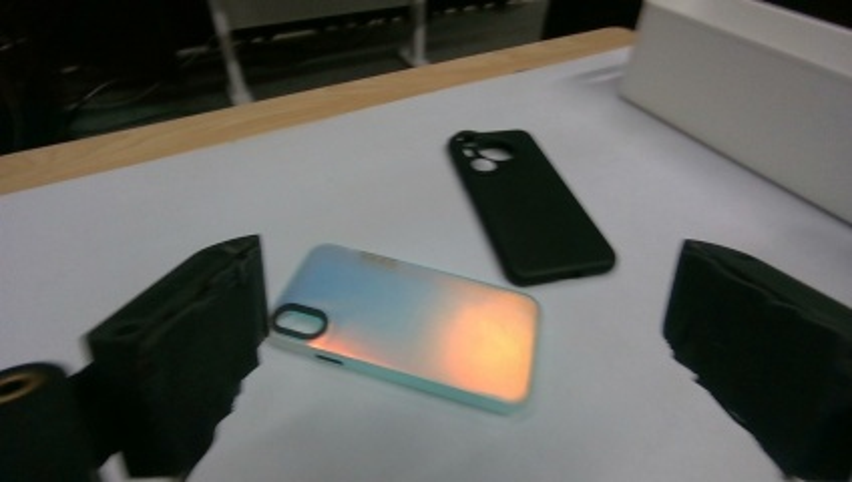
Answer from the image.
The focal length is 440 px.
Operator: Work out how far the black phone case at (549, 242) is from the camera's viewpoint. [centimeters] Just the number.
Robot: 28.9
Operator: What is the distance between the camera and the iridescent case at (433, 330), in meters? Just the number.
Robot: 0.239
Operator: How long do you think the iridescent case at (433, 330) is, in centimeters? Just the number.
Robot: 14.3
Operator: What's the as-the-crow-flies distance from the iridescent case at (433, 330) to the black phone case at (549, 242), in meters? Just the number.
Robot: 0.105
